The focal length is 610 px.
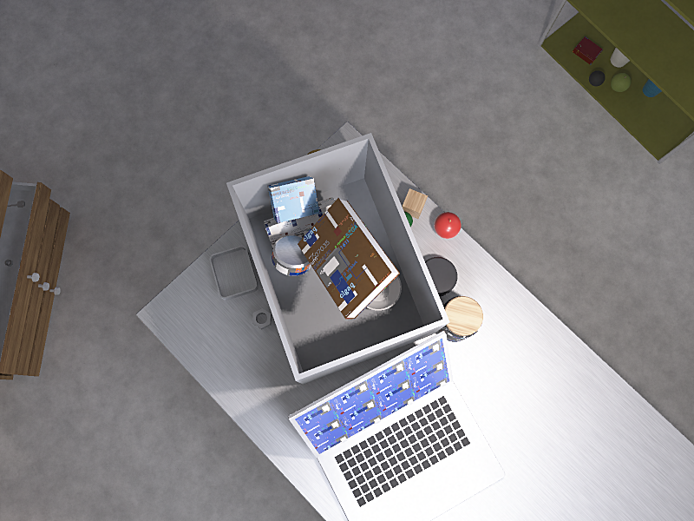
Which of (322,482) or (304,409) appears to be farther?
(322,482)

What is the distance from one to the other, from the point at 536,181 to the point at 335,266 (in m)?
1.311

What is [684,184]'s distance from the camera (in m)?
2.224

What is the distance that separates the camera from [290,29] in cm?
234.8

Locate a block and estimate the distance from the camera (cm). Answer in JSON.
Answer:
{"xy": [414, 203], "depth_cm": 134.9}

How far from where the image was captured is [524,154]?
7.358ft

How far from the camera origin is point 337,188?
55.04 inches

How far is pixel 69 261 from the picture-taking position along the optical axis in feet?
6.991

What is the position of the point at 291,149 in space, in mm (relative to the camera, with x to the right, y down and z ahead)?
(-206, -408, 2236)

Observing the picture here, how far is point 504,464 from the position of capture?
126.8 centimetres

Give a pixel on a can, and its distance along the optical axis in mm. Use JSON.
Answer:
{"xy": [290, 256], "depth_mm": 1225}

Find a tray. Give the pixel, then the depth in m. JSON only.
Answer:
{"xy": [233, 273], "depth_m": 1.350}

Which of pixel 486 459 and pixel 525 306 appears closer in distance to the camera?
pixel 486 459

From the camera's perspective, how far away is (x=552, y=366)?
131.6 cm

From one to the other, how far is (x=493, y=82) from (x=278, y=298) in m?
1.422

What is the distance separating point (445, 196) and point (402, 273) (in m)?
0.917

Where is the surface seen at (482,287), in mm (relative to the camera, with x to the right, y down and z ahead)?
(303, 61, 1353)

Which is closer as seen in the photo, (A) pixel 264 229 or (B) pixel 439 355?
(B) pixel 439 355

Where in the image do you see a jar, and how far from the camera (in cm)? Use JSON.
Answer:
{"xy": [461, 318], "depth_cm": 122.2}

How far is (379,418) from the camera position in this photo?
1.257 metres

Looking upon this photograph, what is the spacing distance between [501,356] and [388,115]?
48.25 inches
